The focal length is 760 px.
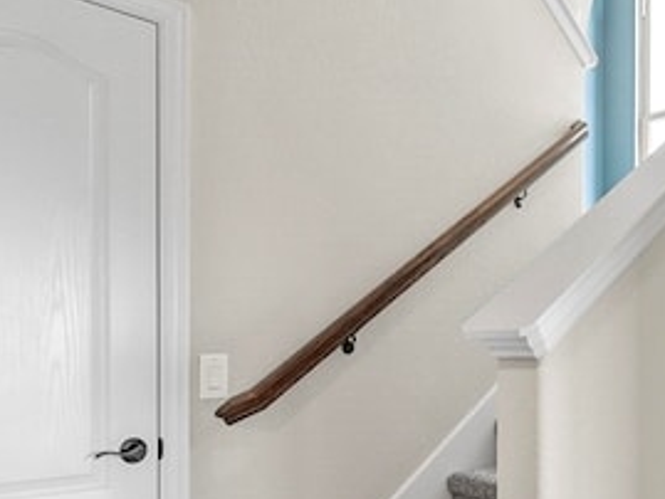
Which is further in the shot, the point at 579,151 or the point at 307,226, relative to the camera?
the point at 579,151

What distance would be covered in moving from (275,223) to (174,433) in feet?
2.18

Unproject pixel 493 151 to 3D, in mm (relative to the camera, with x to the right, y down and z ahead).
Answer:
(625, -374, 2958)

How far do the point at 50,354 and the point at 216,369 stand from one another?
0.40 metres

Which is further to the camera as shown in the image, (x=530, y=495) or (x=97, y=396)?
(x=97, y=396)

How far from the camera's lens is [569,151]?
3.17 metres

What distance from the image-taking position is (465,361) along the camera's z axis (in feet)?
8.98

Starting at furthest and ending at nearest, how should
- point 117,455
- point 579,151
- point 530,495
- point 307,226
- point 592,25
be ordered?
point 592,25
point 579,151
point 307,226
point 117,455
point 530,495

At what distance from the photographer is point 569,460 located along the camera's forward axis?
131 cm

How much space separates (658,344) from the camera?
5.00 feet

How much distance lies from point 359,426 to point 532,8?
1.86 metres

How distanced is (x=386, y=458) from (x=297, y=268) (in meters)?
0.69

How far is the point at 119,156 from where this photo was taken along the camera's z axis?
2102 millimetres

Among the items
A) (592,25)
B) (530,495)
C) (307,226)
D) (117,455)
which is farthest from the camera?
(592,25)

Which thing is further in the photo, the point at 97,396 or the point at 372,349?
the point at 372,349

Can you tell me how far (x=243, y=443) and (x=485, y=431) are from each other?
98 centimetres

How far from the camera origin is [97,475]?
1.98 meters

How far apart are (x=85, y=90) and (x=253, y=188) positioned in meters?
0.48

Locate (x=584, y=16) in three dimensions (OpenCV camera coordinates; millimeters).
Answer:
(1261, -1160, 3808)

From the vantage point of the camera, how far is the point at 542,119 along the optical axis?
3.16 meters

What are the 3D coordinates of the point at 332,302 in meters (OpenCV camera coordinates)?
(0.01, 0.17, 2.43)

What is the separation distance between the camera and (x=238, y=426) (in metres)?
2.19

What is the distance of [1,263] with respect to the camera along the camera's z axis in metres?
1.93
